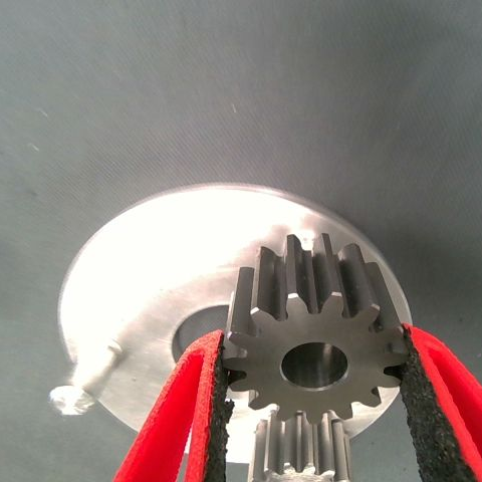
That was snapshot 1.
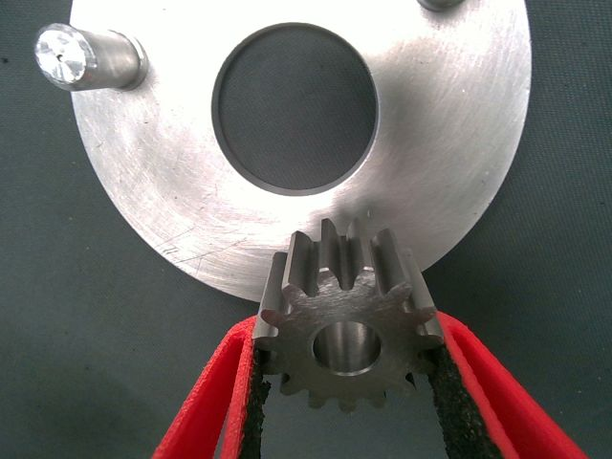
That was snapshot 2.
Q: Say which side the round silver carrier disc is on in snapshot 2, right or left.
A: right
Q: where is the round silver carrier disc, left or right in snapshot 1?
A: left
